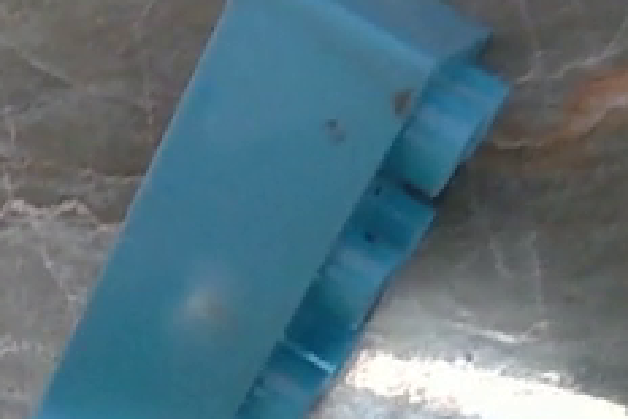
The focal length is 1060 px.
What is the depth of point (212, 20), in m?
0.13
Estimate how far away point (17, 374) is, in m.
0.15
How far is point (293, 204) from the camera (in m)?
0.10
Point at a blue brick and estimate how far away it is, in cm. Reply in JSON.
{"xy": [337, 104], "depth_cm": 9.3}
